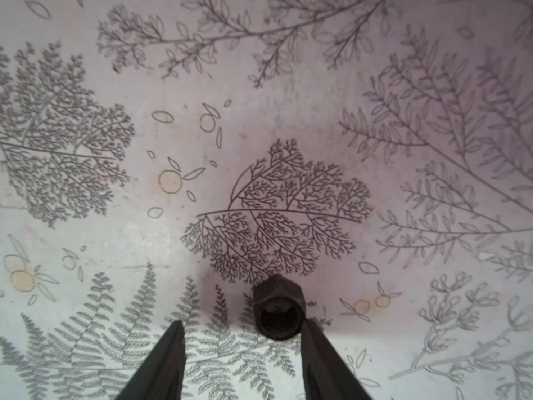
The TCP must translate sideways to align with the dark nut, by 0.014 meters to the right.
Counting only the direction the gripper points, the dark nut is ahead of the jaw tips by 0.006 meters.
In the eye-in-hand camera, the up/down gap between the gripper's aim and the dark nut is 0.013 meters up.
